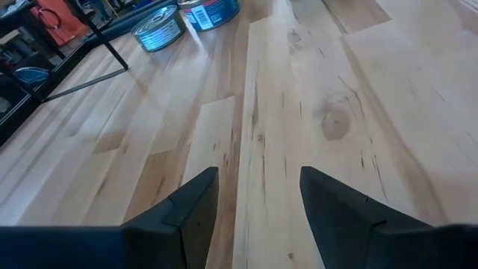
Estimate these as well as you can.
Prompt: In which direction, right or left, would the silver-lidded tin at pixel [160, 28] travel across the frame if it were brought toward the middle?
Response: Right.

Prompt: With col = 1 - int(2 * x / width), which index would the silver-lidded tin at pixel [160, 28] get, column 0 or column 1?
Response: Column 1.

